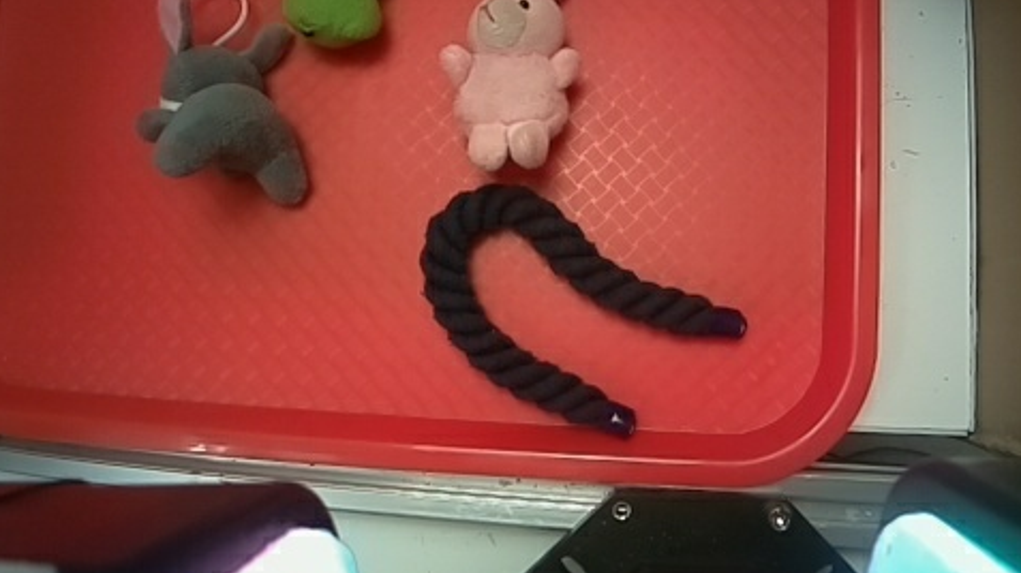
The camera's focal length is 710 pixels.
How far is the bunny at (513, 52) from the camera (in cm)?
26.6
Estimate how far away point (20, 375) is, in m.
0.292
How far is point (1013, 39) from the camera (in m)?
0.263
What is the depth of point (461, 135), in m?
0.294
